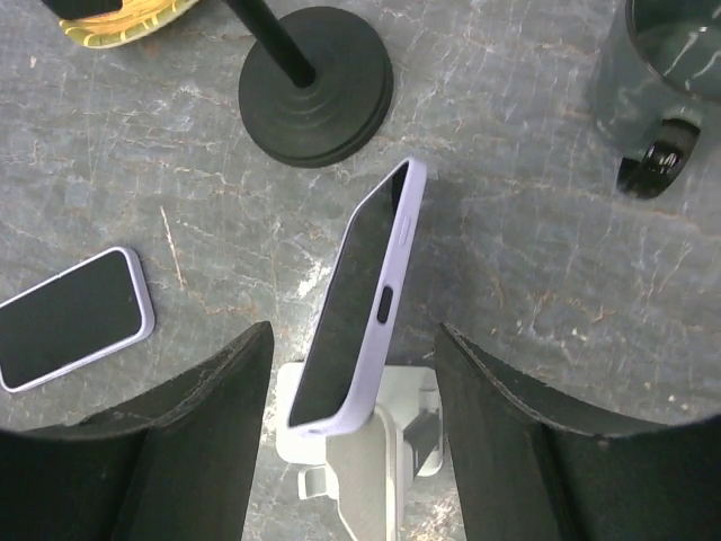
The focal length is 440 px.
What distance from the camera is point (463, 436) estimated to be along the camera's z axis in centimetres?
11.0

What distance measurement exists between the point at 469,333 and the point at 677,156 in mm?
142

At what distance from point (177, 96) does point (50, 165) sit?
13.5 cm

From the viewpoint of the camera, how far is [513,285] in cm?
26.9

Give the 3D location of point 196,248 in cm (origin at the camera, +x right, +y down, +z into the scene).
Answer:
(-12.2, -1.7, 33.1)

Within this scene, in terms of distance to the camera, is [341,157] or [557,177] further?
[341,157]

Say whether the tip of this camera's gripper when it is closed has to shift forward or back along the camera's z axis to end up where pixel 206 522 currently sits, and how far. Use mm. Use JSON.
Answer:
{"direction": "back", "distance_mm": 65}

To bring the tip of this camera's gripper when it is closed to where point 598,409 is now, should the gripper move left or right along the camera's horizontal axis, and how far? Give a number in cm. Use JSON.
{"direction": "right", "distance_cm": 4.5}

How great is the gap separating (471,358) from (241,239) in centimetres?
24.5

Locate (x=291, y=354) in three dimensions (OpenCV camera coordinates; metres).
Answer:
(-0.046, 0.057, 0.305)

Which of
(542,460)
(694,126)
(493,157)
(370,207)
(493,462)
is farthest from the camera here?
(493,157)

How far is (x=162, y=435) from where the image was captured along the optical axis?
0.07m

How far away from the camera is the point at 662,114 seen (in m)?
0.19

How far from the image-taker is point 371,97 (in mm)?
286

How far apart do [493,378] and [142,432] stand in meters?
0.07

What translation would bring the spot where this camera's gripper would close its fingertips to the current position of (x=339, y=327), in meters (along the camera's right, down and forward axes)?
(-0.007, 0.006, 0.061)

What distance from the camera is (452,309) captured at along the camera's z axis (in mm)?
278

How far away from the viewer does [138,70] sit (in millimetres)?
358

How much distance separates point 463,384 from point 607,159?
216mm

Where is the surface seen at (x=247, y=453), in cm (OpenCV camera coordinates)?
(-2.9, 4.8, 11.5)

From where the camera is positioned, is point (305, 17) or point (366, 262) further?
point (305, 17)

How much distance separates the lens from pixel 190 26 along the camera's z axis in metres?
0.35

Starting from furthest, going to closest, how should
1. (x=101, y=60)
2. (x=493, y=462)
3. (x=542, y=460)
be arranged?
(x=101, y=60) > (x=493, y=462) > (x=542, y=460)

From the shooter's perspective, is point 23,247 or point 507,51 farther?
point 23,247

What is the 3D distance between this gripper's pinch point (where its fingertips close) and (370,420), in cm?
5.1

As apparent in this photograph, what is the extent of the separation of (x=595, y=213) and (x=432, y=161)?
104 millimetres

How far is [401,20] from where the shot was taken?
300 mm
